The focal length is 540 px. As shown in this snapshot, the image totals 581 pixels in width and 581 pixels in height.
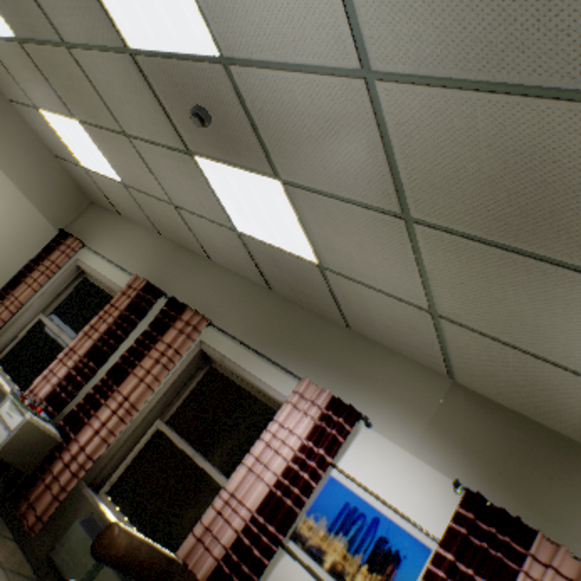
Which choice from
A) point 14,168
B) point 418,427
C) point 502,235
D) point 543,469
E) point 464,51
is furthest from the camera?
point 14,168

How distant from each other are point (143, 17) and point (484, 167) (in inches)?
87.2

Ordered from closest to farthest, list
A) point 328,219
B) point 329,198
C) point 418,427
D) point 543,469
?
point 329,198 → point 328,219 → point 543,469 → point 418,427

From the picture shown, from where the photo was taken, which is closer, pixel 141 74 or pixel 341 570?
pixel 141 74

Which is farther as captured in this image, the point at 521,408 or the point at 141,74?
the point at 521,408

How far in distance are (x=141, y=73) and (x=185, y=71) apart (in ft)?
1.94

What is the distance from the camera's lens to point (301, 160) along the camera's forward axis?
3.35 metres

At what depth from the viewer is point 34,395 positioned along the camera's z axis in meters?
5.81

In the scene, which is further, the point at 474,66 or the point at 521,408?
the point at 521,408

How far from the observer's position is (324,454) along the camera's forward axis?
4527mm

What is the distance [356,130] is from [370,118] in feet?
0.48

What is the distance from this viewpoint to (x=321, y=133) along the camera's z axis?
299cm

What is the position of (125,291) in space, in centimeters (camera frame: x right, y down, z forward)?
(-200, -2, 635)

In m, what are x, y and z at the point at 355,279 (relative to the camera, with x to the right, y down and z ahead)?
(0.49, -0.12, 4.32)

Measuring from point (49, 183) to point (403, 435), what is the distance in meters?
5.85

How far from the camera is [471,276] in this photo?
10.7ft

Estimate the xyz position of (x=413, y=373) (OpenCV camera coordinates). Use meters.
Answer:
(1.01, 0.65, 4.84)

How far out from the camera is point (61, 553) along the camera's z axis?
4.76 metres

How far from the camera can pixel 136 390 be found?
5391 millimetres

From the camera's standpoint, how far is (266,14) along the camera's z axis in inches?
96.5

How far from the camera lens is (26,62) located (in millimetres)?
5005

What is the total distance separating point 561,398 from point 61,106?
522 centimetres

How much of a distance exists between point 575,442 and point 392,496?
4.36 feet
